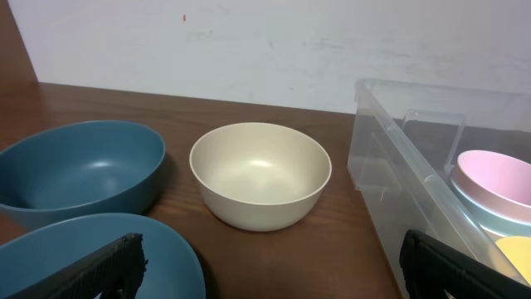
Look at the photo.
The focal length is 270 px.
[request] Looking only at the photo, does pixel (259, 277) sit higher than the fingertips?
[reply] nope
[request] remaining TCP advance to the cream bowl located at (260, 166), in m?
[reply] about 0.277 metres
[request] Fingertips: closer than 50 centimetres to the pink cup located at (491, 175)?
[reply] yep
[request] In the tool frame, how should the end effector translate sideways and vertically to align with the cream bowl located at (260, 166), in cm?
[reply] left 1.0 centimetres / down 12.5 centimetres
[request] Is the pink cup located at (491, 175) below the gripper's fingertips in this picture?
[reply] nope
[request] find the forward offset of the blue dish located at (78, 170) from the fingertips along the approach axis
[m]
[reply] about 0.237 metres
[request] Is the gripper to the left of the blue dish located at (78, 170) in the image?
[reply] nope
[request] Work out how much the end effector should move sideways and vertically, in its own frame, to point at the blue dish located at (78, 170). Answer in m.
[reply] left 0.253 metres / down 0.110 metres
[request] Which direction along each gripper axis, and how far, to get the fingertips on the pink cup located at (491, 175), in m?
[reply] right 0.206 metres / down 0.057 metres / forward 0.139 metres
